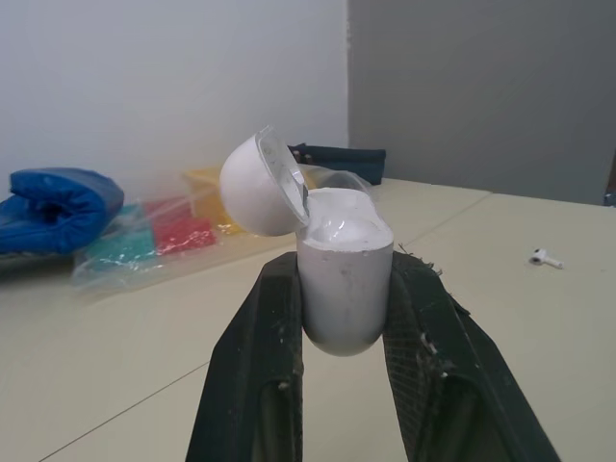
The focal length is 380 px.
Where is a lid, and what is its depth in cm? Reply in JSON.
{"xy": [264, 192], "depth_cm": 7.1}
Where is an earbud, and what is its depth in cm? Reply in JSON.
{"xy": [540, 257], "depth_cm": 38.8}
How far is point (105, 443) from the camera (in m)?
0.205
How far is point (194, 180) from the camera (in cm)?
53.4
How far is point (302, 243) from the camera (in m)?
0.079
